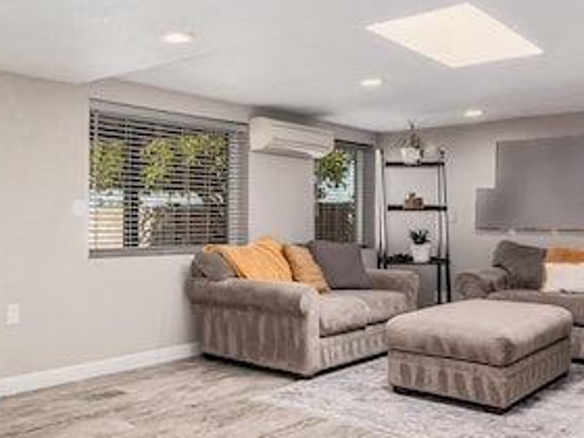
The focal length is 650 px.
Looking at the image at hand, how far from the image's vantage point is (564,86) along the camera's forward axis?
208 inches

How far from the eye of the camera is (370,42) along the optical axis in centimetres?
385

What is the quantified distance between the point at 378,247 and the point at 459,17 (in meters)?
3.64

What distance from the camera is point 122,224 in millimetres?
4687

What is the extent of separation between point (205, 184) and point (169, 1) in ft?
8.95

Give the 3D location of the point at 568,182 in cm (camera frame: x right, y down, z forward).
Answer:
(240, -32, 643)

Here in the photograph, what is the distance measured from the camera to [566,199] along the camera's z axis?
645 centimetres

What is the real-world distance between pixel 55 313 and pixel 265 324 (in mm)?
1470

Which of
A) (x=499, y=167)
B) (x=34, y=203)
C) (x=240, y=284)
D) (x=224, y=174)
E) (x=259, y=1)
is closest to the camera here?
(x=259, y=1)

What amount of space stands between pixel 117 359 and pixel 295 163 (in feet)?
8.62

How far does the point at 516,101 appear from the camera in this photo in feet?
19.1

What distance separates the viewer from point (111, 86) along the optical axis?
177 inches

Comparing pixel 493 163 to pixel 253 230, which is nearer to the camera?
pixel 253 230

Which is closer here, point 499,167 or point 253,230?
point 253,230

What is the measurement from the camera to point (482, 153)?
22.7 ft

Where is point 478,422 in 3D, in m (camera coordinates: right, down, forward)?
(0.96, 1.09, 3.71)

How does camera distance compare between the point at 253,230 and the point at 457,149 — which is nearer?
the point at 253,230

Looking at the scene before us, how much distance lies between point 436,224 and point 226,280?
3.09m

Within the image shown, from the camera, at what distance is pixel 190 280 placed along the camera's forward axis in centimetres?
502

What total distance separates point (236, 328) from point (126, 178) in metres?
1.39

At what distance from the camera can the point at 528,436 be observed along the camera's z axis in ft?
11.5

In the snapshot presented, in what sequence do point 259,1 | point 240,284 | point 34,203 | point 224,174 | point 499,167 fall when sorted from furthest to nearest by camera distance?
1. point 499,167
2. point 224,174
3. point 240,284
4. point 34,203
5. point 259,1

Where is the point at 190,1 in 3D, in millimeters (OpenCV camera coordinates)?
(-456, -955, 2834)
